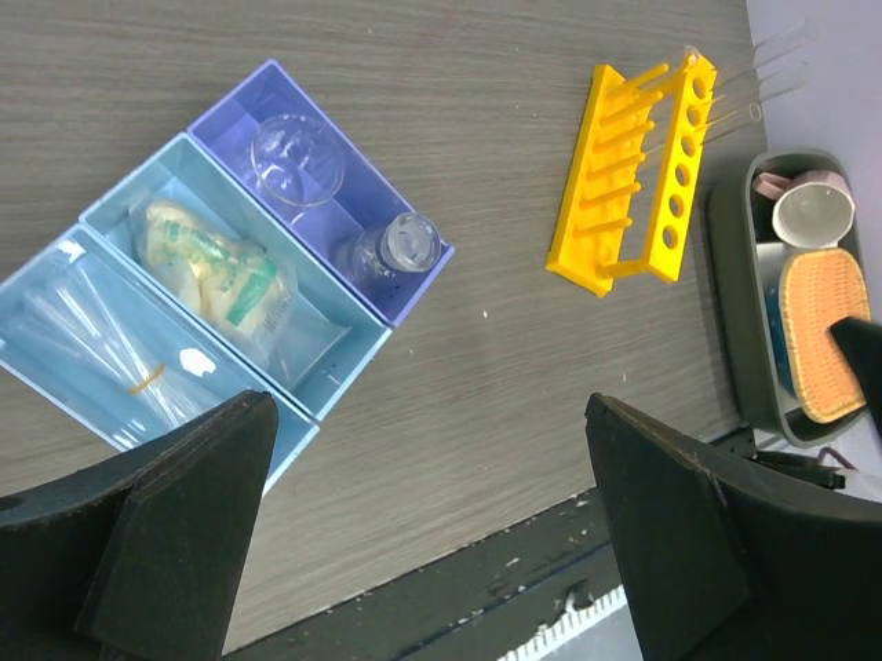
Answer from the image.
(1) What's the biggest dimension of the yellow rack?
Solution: Roughly 23.1 centimeters
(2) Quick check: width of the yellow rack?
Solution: Roughly 11.6 centimeters
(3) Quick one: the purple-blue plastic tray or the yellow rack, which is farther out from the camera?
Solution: The yellow rack
